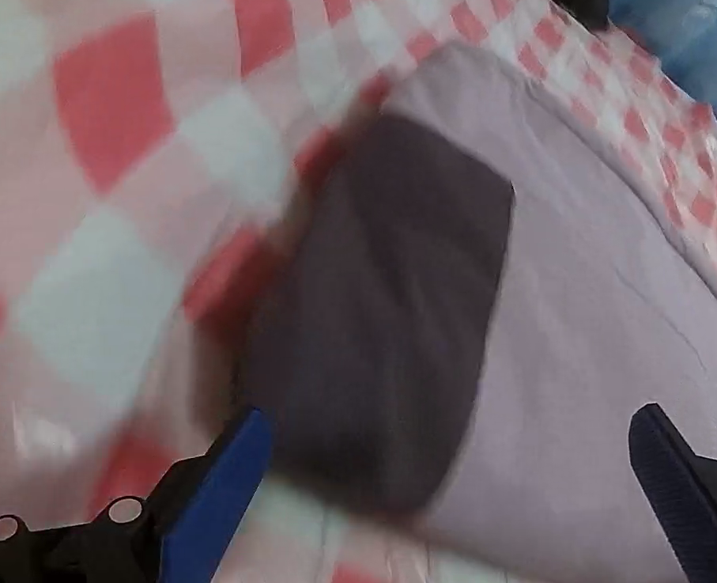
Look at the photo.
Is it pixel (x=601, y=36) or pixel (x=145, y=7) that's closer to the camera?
Pixel (x=145, y=7)
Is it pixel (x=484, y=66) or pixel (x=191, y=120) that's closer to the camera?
Pixel (x=191, y=120)
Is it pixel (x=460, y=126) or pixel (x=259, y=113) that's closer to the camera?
Pixel (x=259, y=113)
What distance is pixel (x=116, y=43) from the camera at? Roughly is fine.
~143 mm
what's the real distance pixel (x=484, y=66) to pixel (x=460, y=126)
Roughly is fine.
~83 mm
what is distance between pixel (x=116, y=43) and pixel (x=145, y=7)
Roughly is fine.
~23 mm
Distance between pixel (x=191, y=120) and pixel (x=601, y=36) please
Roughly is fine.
~922 mm
